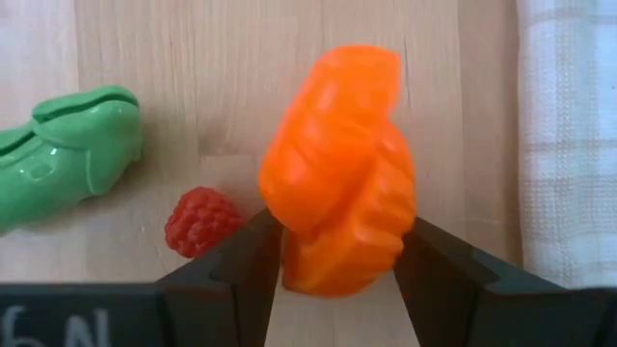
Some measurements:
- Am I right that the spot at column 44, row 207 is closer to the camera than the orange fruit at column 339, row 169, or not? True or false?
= False
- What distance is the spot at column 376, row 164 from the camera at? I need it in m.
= 0.081
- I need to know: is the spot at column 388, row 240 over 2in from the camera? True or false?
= True
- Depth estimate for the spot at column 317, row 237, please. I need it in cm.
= 8.6
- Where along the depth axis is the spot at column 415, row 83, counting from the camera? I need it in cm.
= 11.2
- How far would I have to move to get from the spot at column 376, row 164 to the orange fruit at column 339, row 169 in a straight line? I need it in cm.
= 1.0
